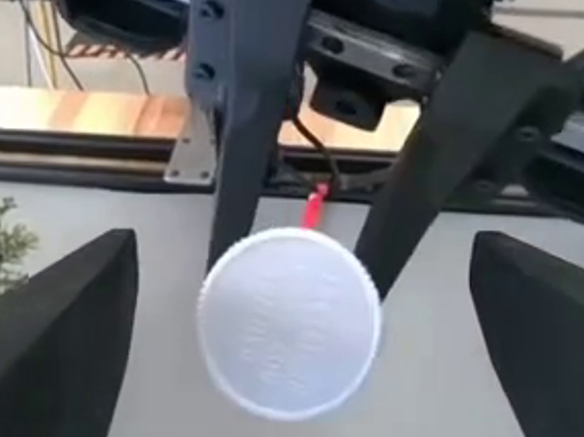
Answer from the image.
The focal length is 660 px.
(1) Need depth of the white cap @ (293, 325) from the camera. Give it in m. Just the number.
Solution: 0.095
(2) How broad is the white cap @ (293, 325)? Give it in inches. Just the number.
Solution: 1.1
